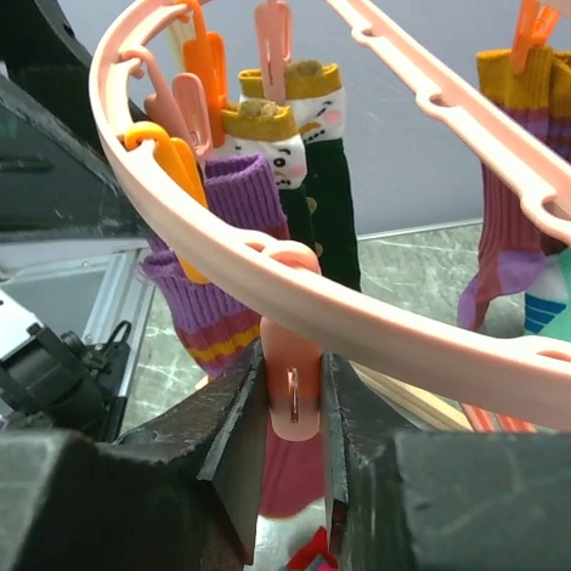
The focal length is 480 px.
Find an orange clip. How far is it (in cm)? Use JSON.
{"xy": [536, 23], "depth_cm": 31.6}
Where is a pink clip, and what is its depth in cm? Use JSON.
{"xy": [293, 357], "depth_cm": 12.4}
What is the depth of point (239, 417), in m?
0.086
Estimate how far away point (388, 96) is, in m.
0.607
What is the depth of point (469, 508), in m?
0.030
